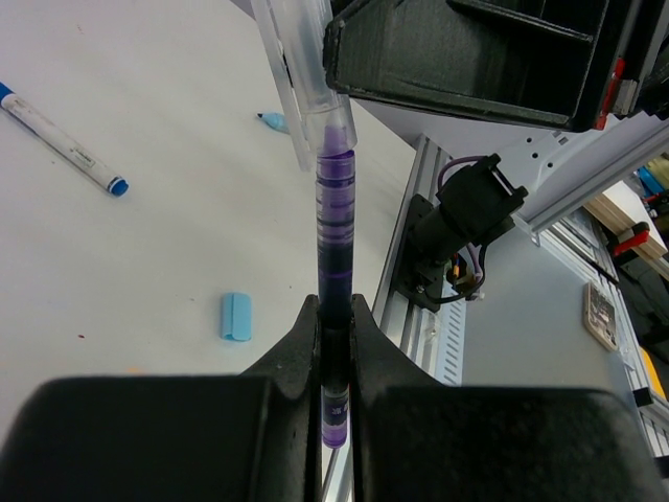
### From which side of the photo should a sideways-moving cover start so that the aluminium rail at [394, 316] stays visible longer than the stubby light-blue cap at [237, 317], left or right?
left

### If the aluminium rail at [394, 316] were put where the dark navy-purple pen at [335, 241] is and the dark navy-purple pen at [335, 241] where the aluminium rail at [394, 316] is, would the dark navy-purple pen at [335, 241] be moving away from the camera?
yes

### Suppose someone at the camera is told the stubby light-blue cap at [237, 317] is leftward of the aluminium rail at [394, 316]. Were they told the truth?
yes

